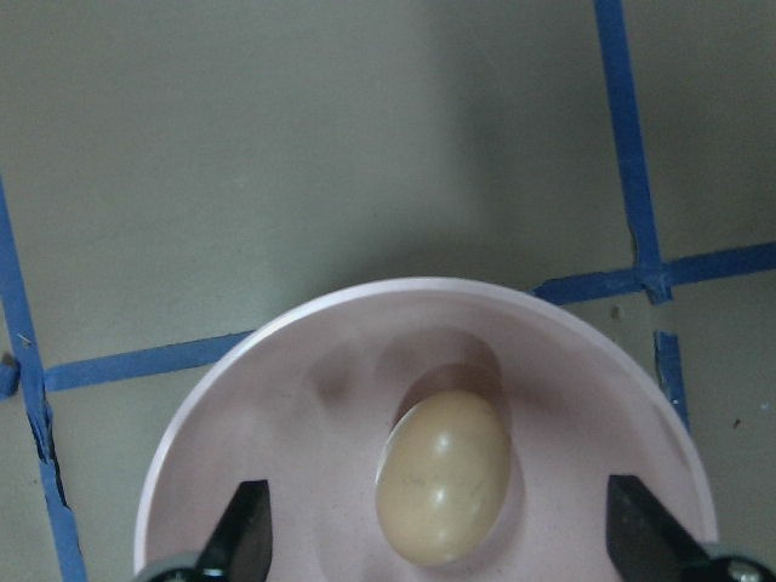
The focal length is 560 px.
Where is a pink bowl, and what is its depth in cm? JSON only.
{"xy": [297, 409], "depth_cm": 19.9}
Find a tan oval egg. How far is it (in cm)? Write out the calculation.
Location: (443, 475)
Edges: (384, 460), (505, 496)
Size in pixels = √((505 − 384)² + (496 − 460)²) = 126 px
True size ≈ 4.1 cm
Distance from the camera = focal length × true size / size in pixels = 560 × 4.1 / 126 = 18.2 cm
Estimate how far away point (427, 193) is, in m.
0.208
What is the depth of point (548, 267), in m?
0.209
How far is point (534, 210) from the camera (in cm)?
20.8
